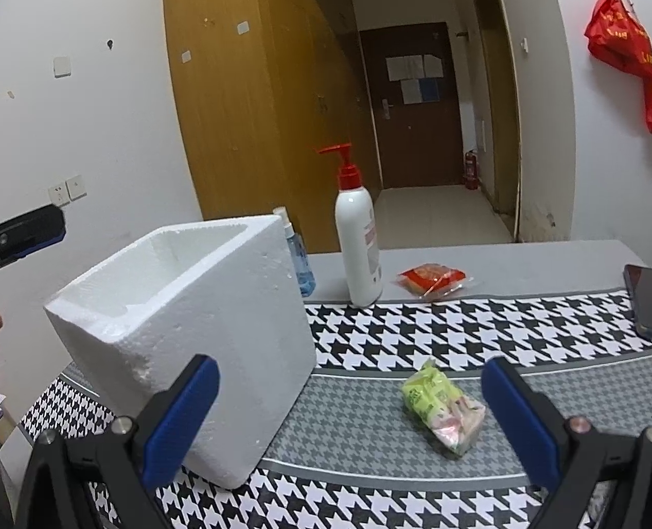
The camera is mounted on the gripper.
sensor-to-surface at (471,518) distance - 5.6 in
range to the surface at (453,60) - 112.7 in
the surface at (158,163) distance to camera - 53.1 in
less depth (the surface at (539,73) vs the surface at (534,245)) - the surface at (534,245)
